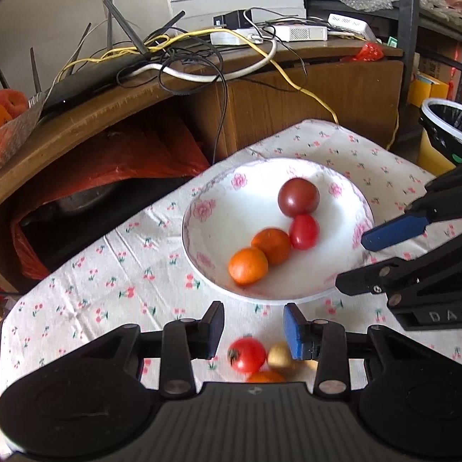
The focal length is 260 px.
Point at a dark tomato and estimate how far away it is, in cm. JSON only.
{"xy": [298, 196], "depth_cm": 24.1}
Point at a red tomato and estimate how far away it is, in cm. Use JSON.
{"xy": [304, 230], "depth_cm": 22.6}
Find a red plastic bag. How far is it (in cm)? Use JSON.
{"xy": [137, 148], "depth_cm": 33.9}
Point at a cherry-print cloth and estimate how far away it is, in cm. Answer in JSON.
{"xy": [134, 275], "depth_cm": 24.2}
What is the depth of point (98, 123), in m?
0.218
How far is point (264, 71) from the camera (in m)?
0.302
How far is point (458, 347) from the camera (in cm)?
16.4
